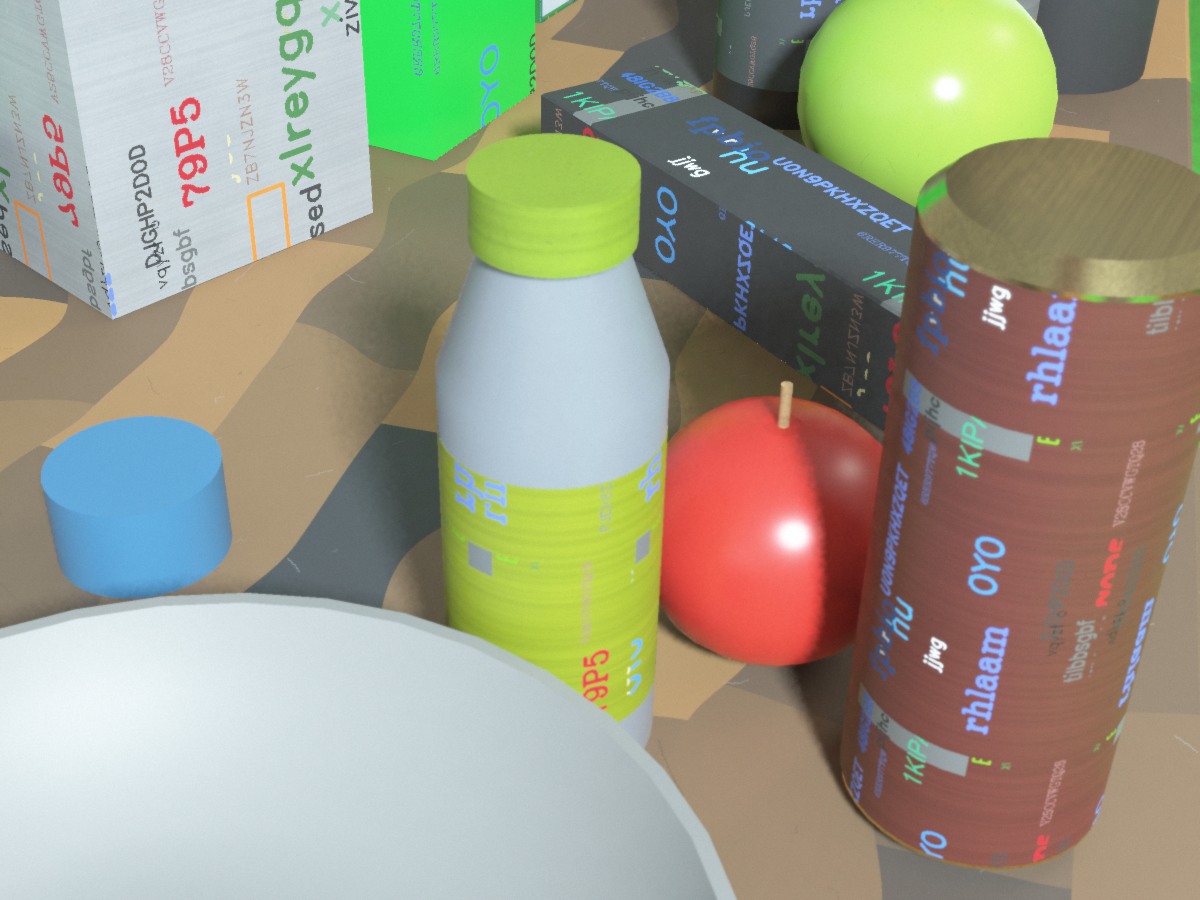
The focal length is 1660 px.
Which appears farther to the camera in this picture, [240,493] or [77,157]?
[77,157]

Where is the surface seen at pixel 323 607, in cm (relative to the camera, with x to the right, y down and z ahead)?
(-5.4, 3.1, 32.3)

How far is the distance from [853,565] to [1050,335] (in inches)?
3.87

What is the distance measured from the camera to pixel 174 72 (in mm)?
472

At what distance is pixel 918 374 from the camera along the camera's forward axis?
0.277m

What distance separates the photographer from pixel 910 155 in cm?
51.3

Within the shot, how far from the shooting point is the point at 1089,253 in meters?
0.251

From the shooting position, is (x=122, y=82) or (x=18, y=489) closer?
(x=18, y=489)

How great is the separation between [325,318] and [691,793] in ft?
0.707

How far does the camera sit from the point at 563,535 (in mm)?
303

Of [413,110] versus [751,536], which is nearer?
[751,536]

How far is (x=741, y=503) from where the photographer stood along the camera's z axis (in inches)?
13.41

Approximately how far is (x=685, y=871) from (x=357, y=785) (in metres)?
0.075

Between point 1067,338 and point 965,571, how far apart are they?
0.162 feet

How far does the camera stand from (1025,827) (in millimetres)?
314

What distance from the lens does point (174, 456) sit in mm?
394

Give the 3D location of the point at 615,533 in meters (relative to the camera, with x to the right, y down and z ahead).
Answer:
(0.003, 0.015, 0.307)
